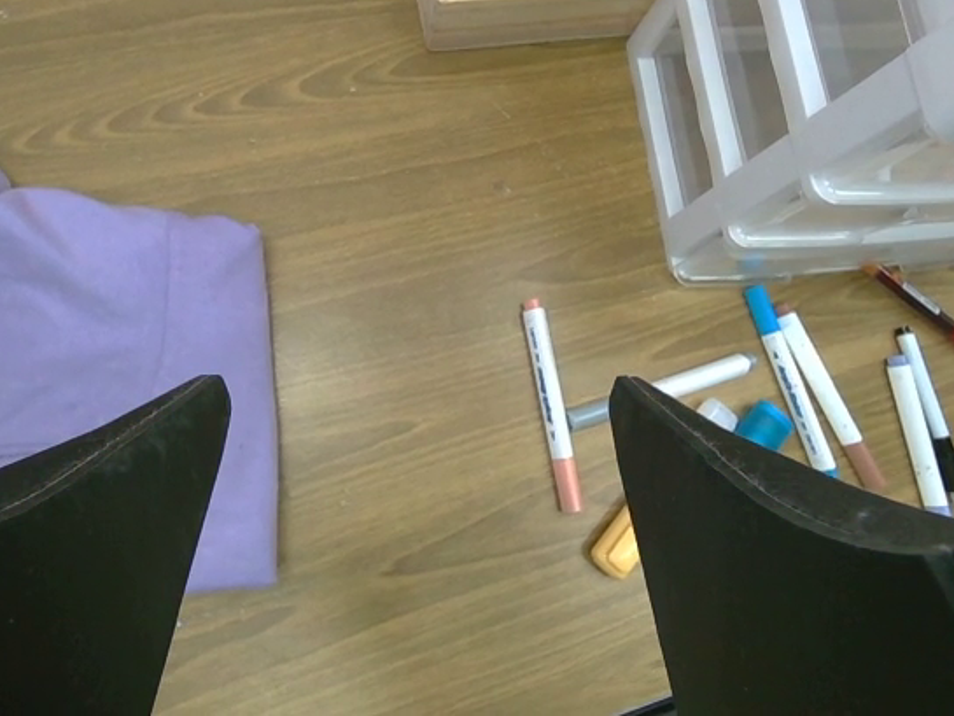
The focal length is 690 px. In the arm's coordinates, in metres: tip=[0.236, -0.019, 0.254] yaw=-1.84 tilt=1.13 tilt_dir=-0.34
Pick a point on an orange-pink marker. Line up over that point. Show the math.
Orange-pink marker: at (548, 384)
Where the gripper would land: (374, 447)
Gap right in the picture ≈ 0.098 m
Gap up in the picture ≈ 0.034 m
Picture right, in the arm's axes = (cos(yaw), sin(yaw)) = (cos(-1.84), sin(-1.84)) = (-0.266, -0.964)
Picture up, in the arm's axes = (-sin(yaw), cos(yaw)) = (0.964, -0.266)
Move = gap right · picture right + gap up · picture up = 0.098 · (-0.266, -0.964) + 0.034 · (0.964, -0.266) = (0.007, -0.104) m
Goal = tip + move = (0.236, -0.019) + (0.007, -0.104) = (0.243, -0.123) m
Length of the move = √(0.007² + (-0.104)²) = 0.104 m
Already lined up (within 0.02 m)? 0.104 ≥ 0.02, so no
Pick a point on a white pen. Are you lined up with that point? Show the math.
White pen: at (905, 396)
Where the gripper would land: (374, 447)
Gap right in the picture ≈ 0.328 m
Gap up in the picture ≈ 0.030 m
Picture right, in the arm's axes = (cos(yaw), sin(yaw)) = (cos(-1.84), sin(-1.84)) = (-0.266, -0.964)
Picture up, in the arm's axes = (-sin(yaw), cos(yaw)) = (0.964, -0.266)
Move = gap right · picture right + gap up · picture up = 0.328 · (-0.266, -0.964) + 0.030 · (0.964, -0.266) = (-0.058, -0.324) m
Goal = tip + move = (0.236, -0.019) + (-0.058, -0.324) = (0.178, -0.343) m
Length of the move = √((-0.058)² + (-0.324)²) = 0.329 m
Lined up (within 0.02 m)? 0.329 ≥ 0.02, so no
